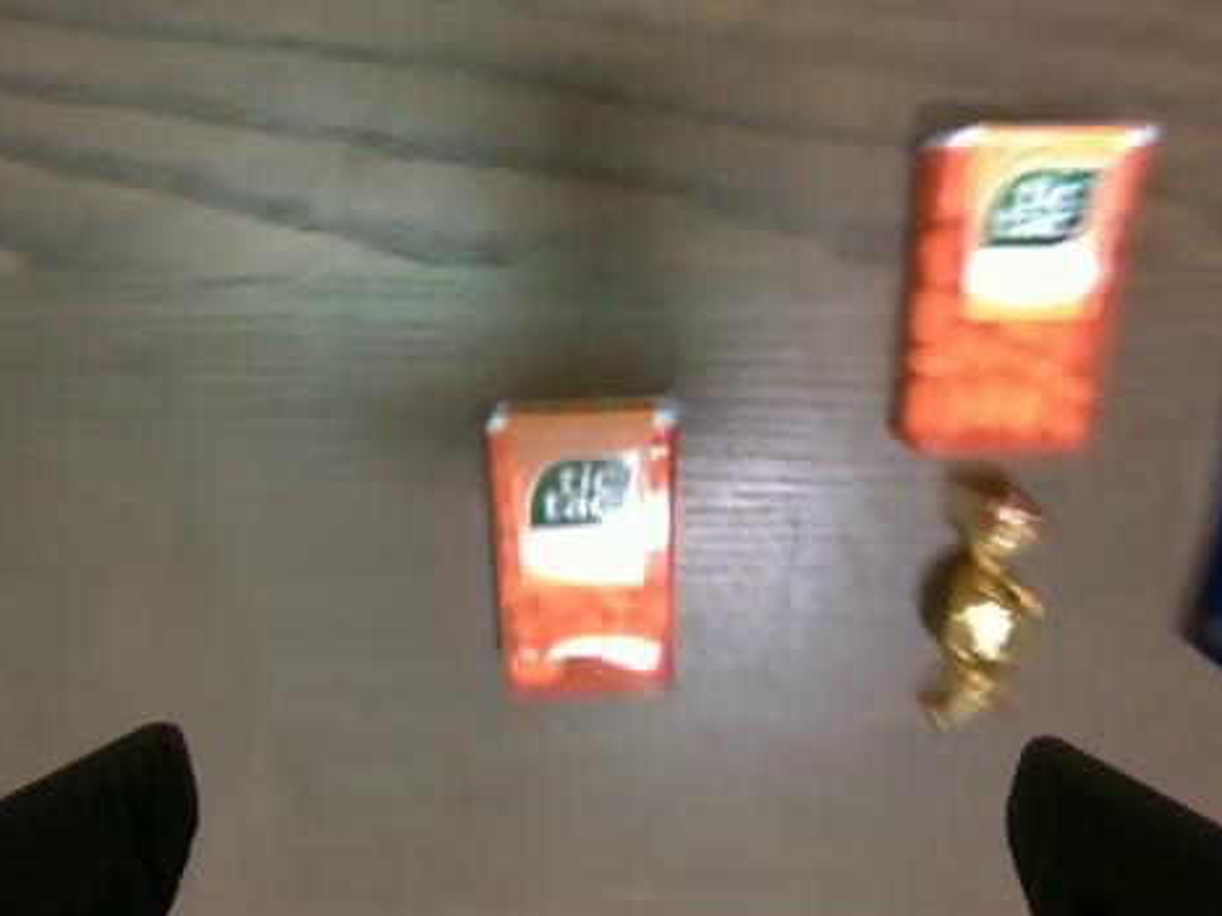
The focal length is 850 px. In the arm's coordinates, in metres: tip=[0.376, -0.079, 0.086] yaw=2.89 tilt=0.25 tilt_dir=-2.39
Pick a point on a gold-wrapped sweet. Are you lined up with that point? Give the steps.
Gold-wrapped sweet: at (987, 613)
Where the gripper would land: (556, 543)
Error right in the image ~ 0.100 m
Error up in the image ~ -0.023 m
Image right, in the arm's axes = (cos(yaw), sin(yaw)) = (cos(2.89), sin(2.89)) = (-0.969, 0.249)
Image up, in the arm's axes = (-sin(yaw), cos(yaw)) = (-0.249, -0.969)
Move = error right * image right + error up * image up = 0.100 * (-0.969, 0.249) + (-0.023) * (-0.249, -0.969) = (-0.091, 0.047) m
New position = tip + move = (0.376, -0.079) + (-0.091, 0.047) = (0.285, -0.032) m
Distance to move = sqrt((-0.091)**2 + 0.047**2) = 0.102 m
Lined up (within 0.02 m)? 0.102 >= 0.02, so no
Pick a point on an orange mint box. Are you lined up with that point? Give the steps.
Orange mint box: at (1024, 184)
Where the gripper would land: (556, 543)
Error right in the image ~ 0.092 m
Error up in the image ~ 0.071 m
Image right, in the arm's axes = (cos(yaw), sin(yaw)) = (cos(2.89), sin(2.89)) = (-0.969, 0.249)
Image up, in the arm's axes = (-sin(yaw), cos(yaw)) = (-0.249, -0.969)
Move = error right * image right + error up * image up = 0.092 * (-0.969, 0.249) + 0.071 * (-0.249, -0.969) = (-0.107, -0.046) m
New position = tip + move = (0.376, -0.079) + (-0.107, -0.046) = (0.269, -0.125) m
Distance to move = sqrt((-0.107)**2 + (-0.046)**2) = 0.116 m
Lined up (within 0.02 m)? 0.116 >= 0.02, so no
